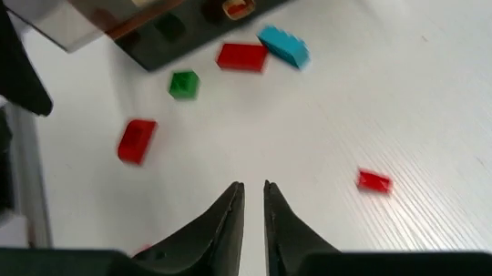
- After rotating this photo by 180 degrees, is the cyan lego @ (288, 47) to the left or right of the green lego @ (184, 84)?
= left
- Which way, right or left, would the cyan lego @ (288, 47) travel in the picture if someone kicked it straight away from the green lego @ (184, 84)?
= right
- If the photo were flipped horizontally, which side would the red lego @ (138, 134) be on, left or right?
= right
